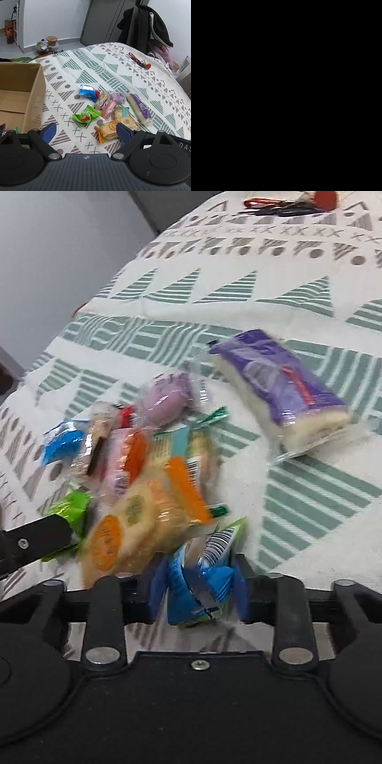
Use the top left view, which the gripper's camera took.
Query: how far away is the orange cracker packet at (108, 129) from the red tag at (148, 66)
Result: The real-world distance between the red tag at (148, 66) and the orange cracker packet at (108, 129) is approximately 49.0 cm.
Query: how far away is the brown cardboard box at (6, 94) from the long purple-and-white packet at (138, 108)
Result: The real-world distance between the long purple-and-white packet at (138, 108) and the brown cardboard box at (6, 94) is approximately 38.1 cm.
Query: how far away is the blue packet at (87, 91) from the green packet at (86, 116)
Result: The real-world distance between the green packet at (86, 116) and the blue packet at (87, 91) is approximately 7.3 cm.
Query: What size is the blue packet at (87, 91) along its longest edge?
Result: The estimate for the length of the blue packet at (87, 91) is 4.8 cm.
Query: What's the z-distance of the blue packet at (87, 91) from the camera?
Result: Measured from the camera, the blue packet at (87, 91) is 28.7 cm away.
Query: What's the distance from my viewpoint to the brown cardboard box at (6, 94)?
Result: The distance between the camera and the brown cardboard box at (6, 94) comes out to 24.3 cm.
